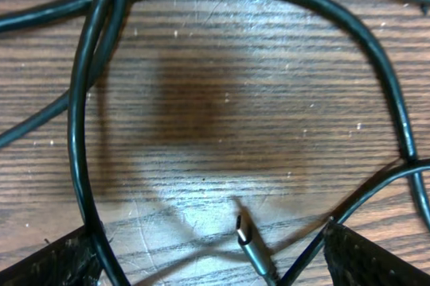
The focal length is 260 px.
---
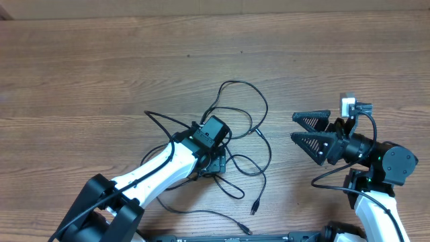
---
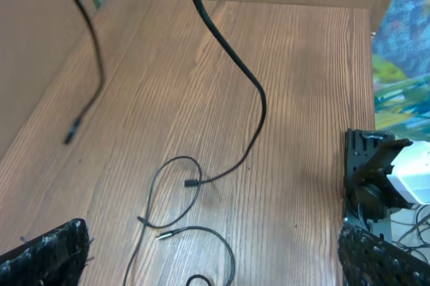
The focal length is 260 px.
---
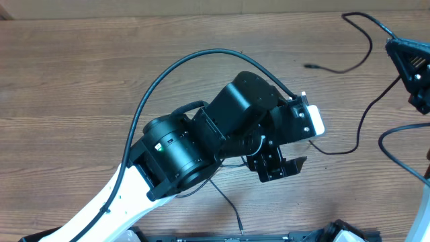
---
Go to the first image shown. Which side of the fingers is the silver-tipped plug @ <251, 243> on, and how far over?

1.6 cm to the right.

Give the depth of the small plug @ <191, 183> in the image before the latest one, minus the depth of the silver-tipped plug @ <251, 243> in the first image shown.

40.6 cm.

